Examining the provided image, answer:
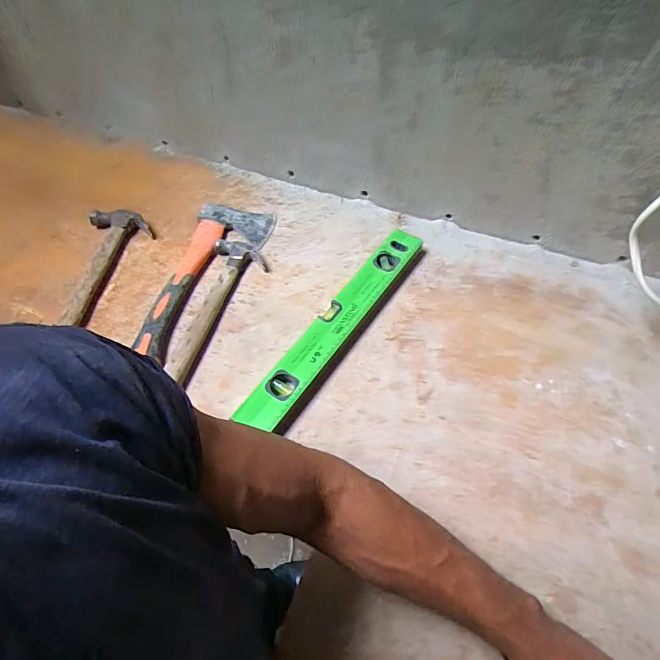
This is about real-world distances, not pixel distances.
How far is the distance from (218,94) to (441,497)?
0.803 meters

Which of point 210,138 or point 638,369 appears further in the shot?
point 210,138

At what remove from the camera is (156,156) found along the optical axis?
0.990m

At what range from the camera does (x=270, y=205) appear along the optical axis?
869 millimetres

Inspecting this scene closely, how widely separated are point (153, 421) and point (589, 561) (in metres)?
0.511

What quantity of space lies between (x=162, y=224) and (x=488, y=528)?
2.524ft

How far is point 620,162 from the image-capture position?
1.993 ft

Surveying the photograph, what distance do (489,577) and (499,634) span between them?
44 mm

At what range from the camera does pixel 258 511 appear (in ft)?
1.097

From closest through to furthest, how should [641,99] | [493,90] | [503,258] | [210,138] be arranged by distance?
[641,99]
[493,90]
[503,258]
[210,138]

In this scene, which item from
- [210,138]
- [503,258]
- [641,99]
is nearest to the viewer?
[641,99]

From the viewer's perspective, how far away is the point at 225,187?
905 mm

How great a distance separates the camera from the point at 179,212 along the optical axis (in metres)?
0.838

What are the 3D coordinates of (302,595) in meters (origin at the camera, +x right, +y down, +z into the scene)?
(-0.030, 0.290, 0.454)

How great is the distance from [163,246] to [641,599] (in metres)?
0.874

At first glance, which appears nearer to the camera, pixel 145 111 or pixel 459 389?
pixel 459 389

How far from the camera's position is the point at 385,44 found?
2.002ft

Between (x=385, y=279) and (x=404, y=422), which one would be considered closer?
(x=404, y=422)

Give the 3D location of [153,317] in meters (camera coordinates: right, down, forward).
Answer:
(-0.278, -0.019, 0.658)

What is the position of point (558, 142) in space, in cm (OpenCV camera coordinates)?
(34.3, -28.1, 62.6)

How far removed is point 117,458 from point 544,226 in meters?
0.749

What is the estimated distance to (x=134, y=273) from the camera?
76.3 centimetres

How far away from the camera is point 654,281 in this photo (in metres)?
0.704
